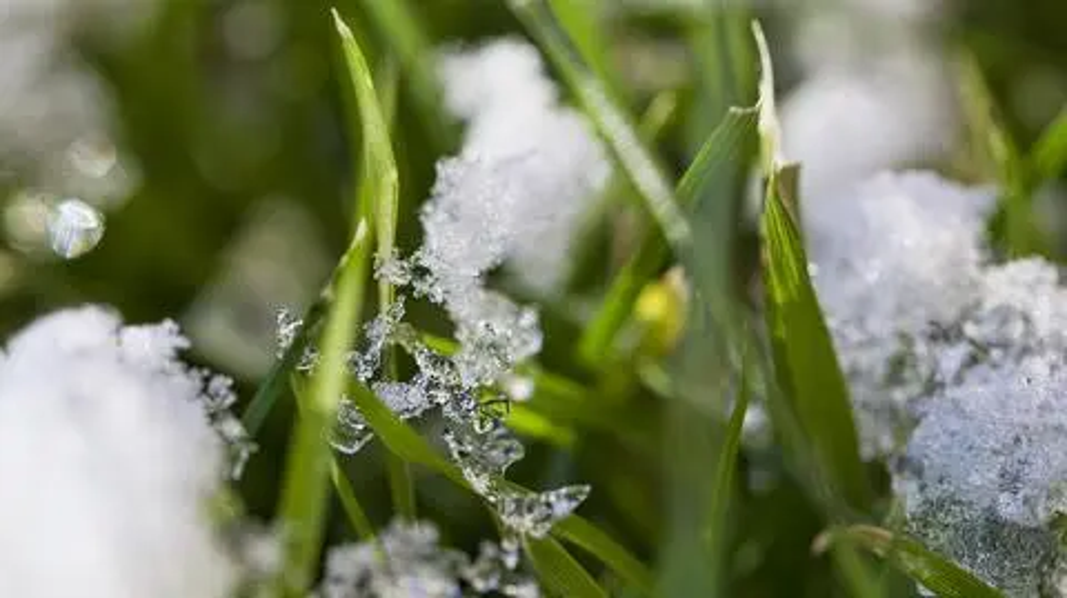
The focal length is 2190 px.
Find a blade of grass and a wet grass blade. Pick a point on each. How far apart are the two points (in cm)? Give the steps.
Blade of grass: pixel (803, 325), depth ~ 14.9 cm
Wet grass blade: pixel (316, 425), depth ~ 12.3 cm
Gap in the image plane ~ 3.1 cm
Depth gap = 14.9 - 12.3 = 2.6 cm
Distance = sqrt(gap in the image plane**2 + depth gap**2) = sqrt(3.1**2 + 2.6**2) = 4.0 cm
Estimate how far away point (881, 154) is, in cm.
19.9
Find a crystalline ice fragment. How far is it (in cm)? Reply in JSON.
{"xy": [539, 507], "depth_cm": 13.3}
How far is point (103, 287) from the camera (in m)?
0.194
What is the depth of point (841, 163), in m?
0.197
